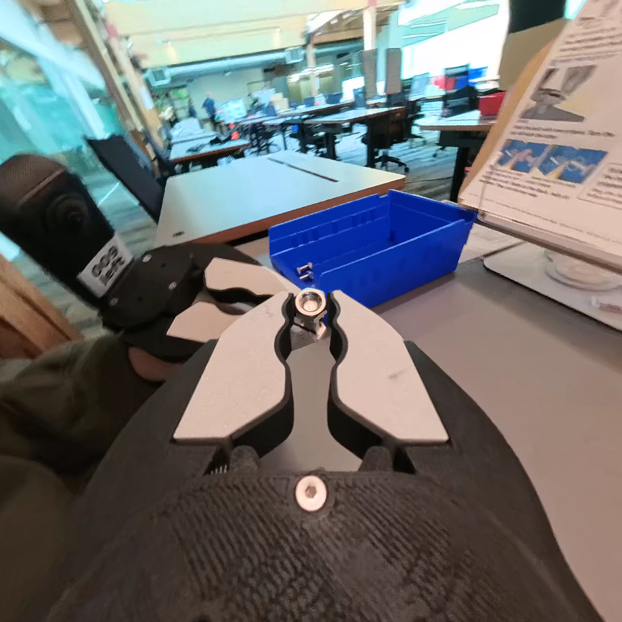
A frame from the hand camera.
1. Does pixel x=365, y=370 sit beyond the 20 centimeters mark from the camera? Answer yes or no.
No.
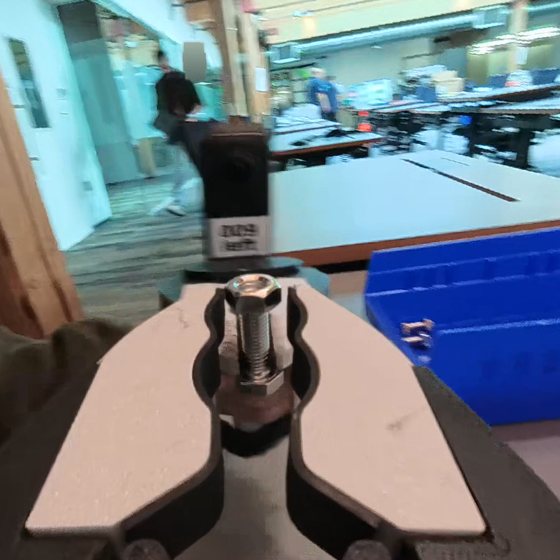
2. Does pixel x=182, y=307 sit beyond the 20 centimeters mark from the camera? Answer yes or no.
No.
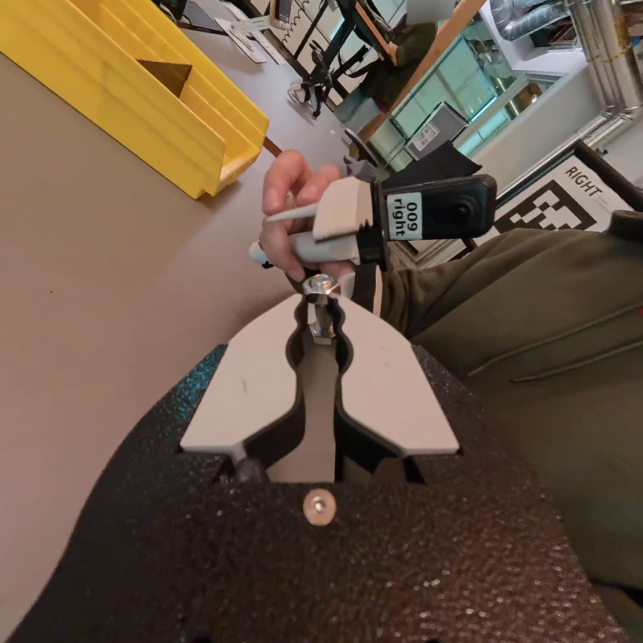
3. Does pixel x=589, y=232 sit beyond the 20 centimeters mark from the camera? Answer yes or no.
Yes.
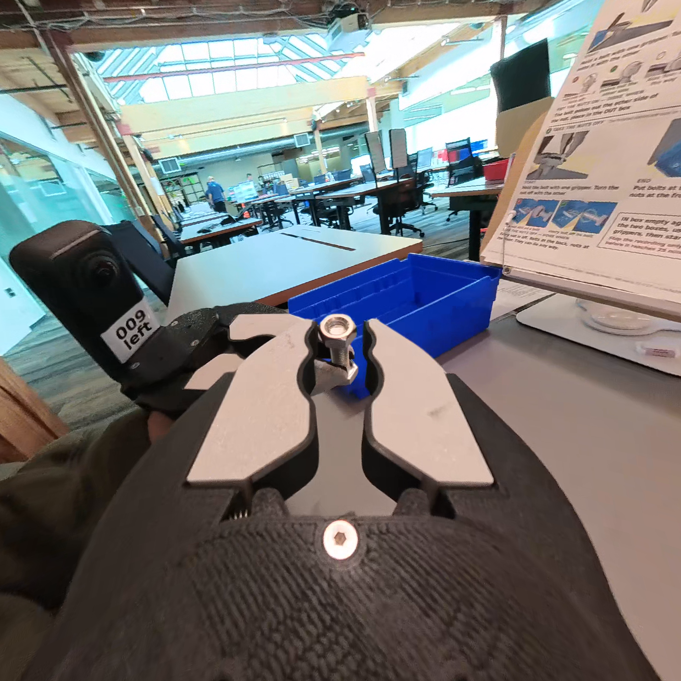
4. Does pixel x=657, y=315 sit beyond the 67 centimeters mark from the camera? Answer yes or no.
No.
